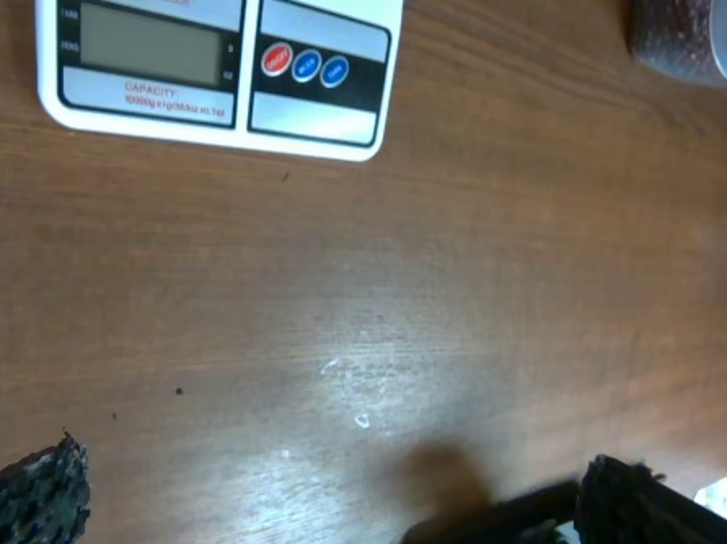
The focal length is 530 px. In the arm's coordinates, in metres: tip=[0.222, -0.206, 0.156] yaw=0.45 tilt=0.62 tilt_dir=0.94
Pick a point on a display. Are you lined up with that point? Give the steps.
Display: at (136, 43)
Spot straight below the gripper: (138, 309)
Offset right in the image ≈ 0.000 m
Offset up in the image ≈ 0.108 m
Image right, in the arm's axes = (cos(yaw), sin(yaw)) = (cos(0.45), sin(0.45)) = (0.900, 0.435)
Image up, in the arm's axes = (-sin(yaw), cos(yaw)) = (-0.435, 0.900)
Move = offset right × image right + offset up × image up = 0.000 × (0.900, 0.435) + 0.108 × (-0.435, 0.900) = (-0.047, 0.097) m
Goal = tip + move = (0.222, -0.206) + (-0.047, 0.097) = (0.175, -0.109) m
Length of the move = √((-0.047)² + 0.097²) = 0.108 m
Lined up (within 0.02 m)? 0.108 ≥ 0.02, so no
